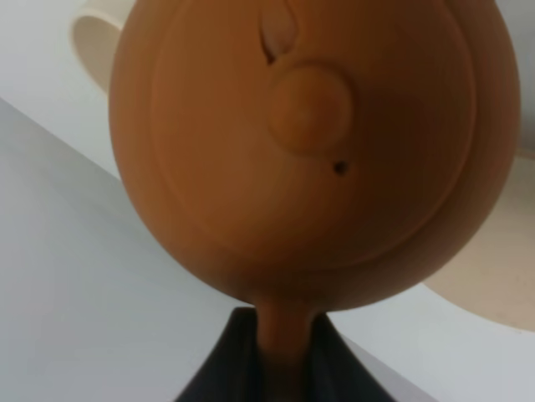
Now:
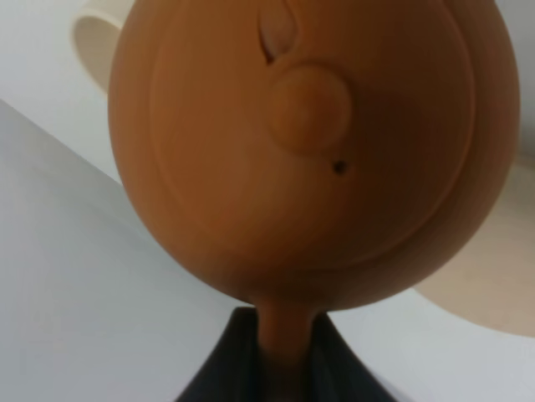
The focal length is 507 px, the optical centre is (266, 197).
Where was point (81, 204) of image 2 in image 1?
[87, 208]
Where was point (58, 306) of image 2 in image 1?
[65, 311]
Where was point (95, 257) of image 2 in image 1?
[102, 261]
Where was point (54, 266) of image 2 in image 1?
[62, 270]
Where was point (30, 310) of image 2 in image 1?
[38, 314]
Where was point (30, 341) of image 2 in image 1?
[38, 345]
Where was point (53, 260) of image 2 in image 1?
[60, 264]
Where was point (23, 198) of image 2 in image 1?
[30, 202]
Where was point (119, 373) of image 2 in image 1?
[127, 377]
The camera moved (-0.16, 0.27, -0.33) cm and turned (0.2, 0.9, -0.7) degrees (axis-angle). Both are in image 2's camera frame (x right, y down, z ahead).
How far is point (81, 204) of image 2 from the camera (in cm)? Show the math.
Match in image 1: (87, 208)
Lens distortion: small
Corrected for the turn = (87, 208) rotated by (-0.2, -0.9, 0.7) degrees = (78, 208)
Disparity in y = 208 - 204 = 4 px, too small to triangulate
Depth by eye ≈ 44.6 cm
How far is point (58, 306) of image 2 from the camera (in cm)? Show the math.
Match in image 1: (65, 311)
Lens distortion: small
Corrected for the turn = (65, 311) rotated by (-0.2, -0.9, 0.7) degrees = (54, 311)
Disparity in y = 311 - 306 = 5 px, too small to triangulate
Depth by eye ≈ 42.3 cm
